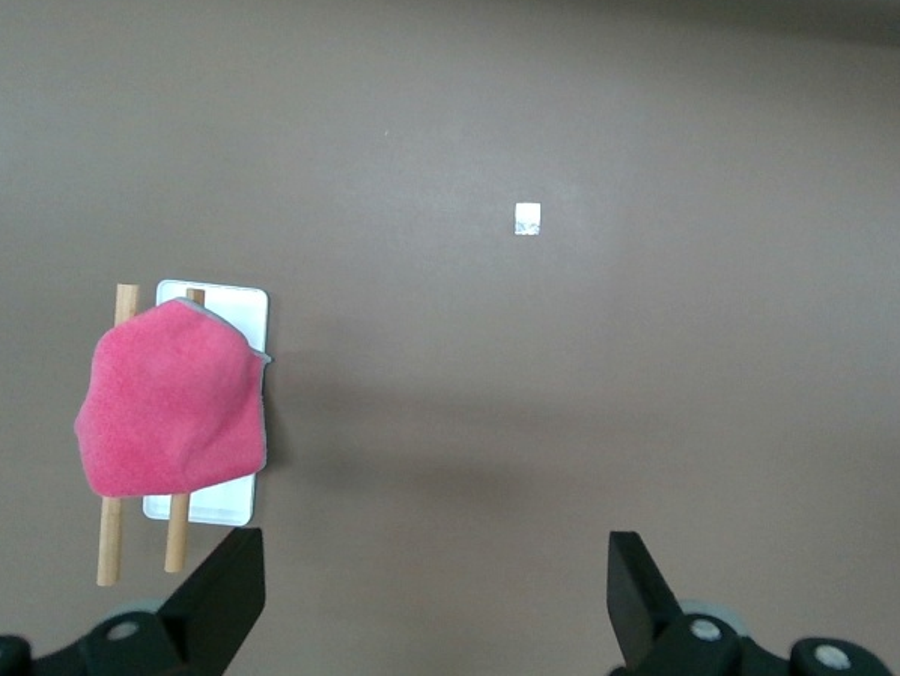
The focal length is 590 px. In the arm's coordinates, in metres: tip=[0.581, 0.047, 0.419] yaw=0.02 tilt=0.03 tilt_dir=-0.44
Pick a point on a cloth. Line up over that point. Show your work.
Cloth: at (173, 399)
Where the gripper would land: (453, 340)
Error right in the image ≈ -0.220 m
Error up in the image ≈ -0.025 m
Image right, in the arm's axes = (cos(yaw), sin(yaw)) = (cos(0.02), sin(0.02)) = (1.000, 0.020)
Image up, in the arm's axes = (-sin(yaw), cos(yaw)) = (-0.020, 1.000)
Move = error right · image right + error up · image up = -0.220 · (1.000, 0.020) + (-0.025) · (-0.020, 1.000) = (-0.220, -0.029) m
Goal = tip + move = (0.581, 0.047) + (-0.220, -0.029) = (0.361, 0.018) m
Length of the move = √((-0.220)² + (-0.029)²) = 0.222 m
Lined up already (within 0.02 m)? 0.222 ≥ 0.02, so no
